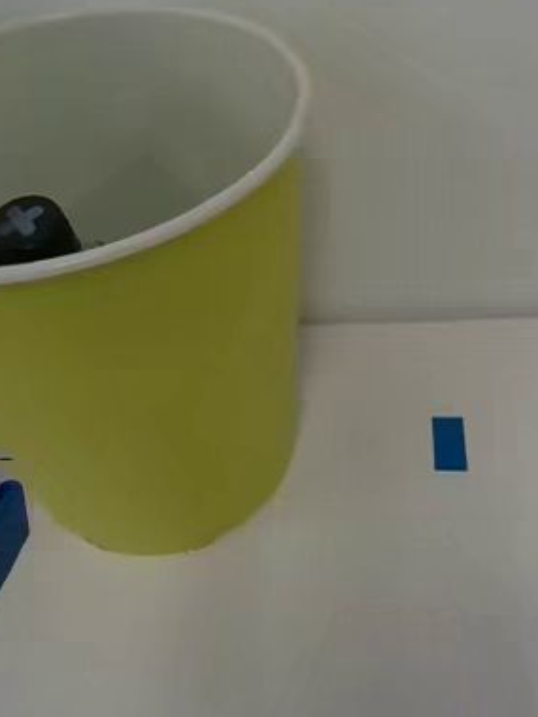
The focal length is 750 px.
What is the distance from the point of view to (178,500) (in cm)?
37.4

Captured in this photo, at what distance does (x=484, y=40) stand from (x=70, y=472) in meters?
0.290

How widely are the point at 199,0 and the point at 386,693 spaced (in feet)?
1.128

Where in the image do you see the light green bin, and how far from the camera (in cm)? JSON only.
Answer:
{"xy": [136, 336], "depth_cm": 26.8}

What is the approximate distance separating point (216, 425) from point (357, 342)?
19.4 centimetres

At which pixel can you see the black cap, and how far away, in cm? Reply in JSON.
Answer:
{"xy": [27, 229], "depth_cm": 28.1}

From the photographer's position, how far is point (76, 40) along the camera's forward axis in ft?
1.204

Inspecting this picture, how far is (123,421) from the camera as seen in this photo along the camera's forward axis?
1.020 ft

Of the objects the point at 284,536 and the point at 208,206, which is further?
the point at 284,536

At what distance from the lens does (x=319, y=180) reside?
0.434m

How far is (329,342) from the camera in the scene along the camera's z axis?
0.511m

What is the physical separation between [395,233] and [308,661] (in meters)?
0.249

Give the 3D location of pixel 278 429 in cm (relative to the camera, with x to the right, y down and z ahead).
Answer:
(0.5, 3.7, 40.3)

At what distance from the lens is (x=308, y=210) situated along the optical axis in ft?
1.487

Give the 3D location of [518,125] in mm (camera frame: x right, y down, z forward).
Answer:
(138, -129, 394)

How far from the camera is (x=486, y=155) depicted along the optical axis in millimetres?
412

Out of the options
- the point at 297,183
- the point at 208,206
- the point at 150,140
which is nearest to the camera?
the point at 208,206

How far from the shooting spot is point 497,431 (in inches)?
17.58

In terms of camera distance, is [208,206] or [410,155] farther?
[410,155]
